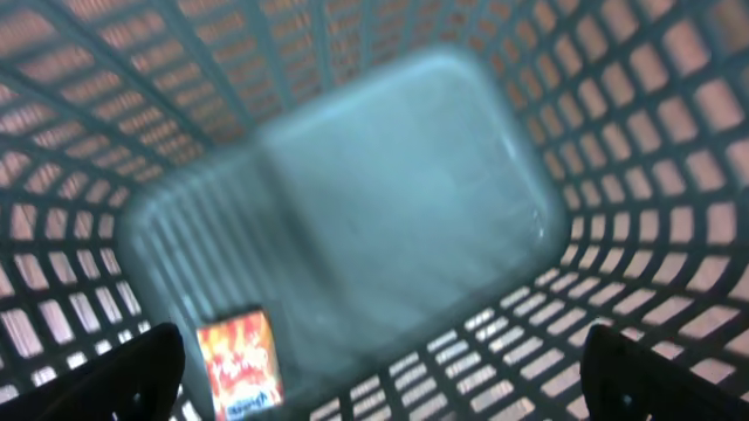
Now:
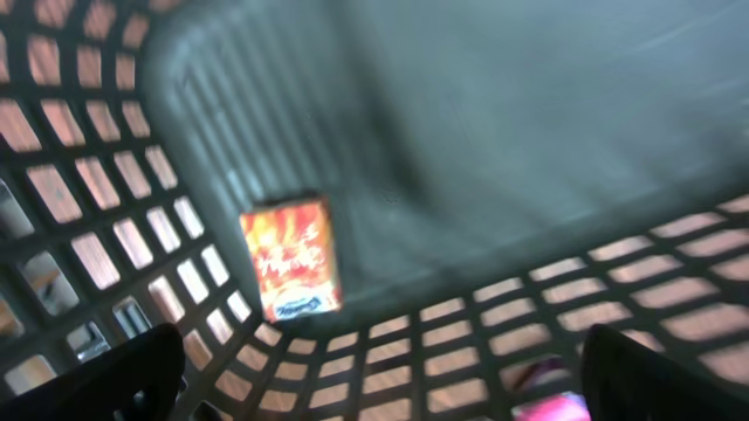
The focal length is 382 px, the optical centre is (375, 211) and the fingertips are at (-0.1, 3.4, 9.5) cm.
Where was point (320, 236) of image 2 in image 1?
[265, 339]
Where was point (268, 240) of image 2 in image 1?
[221, 347]
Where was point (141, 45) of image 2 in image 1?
[121, 206]
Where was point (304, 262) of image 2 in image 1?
[252, 362]
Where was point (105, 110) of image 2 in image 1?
[89, 256]
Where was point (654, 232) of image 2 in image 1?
[498, 302]
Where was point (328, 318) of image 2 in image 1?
[271, 416]
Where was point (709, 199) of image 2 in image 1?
[528, 277]
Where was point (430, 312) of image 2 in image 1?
[355, 389]
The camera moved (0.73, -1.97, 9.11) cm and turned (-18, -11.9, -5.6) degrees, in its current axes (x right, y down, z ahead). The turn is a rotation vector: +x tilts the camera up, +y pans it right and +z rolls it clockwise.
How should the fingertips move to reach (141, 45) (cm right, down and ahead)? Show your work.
Same point in image 1: (121, 206)
Lens distortion: small
With the camera's turn undone = (121, 206) rotated by (18, 11.9, 5.6) degrees = (219, 68)
Parallax in x = 219 - 141 = 78 px
Pixels from centre = 219 - 375 = -156 px
Depth = (focal length * move right - pixels from centre * move ahead) / parallax = (382 * 0.73 - (-156) * 9.11) / 78 = (278.86 - (-1421.16)) / 78 = 1700.02 / 78 = 21.8 cm
Right of the camera ~ -13.6 cm
Down from the camera ~ -9.6 cm
Offset = (right, down, depth) - fingertips = (-13.6, -9.6, 21.8) - (-0.1, 3.4, 9.5) = (-13.5, -13.0, 12.3) cm
Between the fingers? no
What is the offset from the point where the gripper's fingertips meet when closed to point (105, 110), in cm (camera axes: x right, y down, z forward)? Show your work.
Same point in image 1: (89, 256)
Lens distortion: small
With the camera's turn undone = (89, 256) rotated by (18, 11.9, 5.6) degrees = (196, 114)
Parallax in x = 196 - 105 = 91 px
Pixels from centre = 196 - 375 = -179 px
Depth = (focal length * move right - pixels from centre * move ahead) / parallax = (382 * 0.73 - (-179) * 9.11) / 91 = (278.86 - (-1630.69)) / 91 = 1909.55 / 91 = 21.0 cm
Right of the camera ~ -15.1 cm
Down from the camera ~ -5.6 cm
Offset = (right, down, depth) - fingertips = (-15.1, -5.6, 21.0) - (-0.1, 3.4, 9.5) = (-15.0, -9.0, 11.5) cm
Between the fingers? no
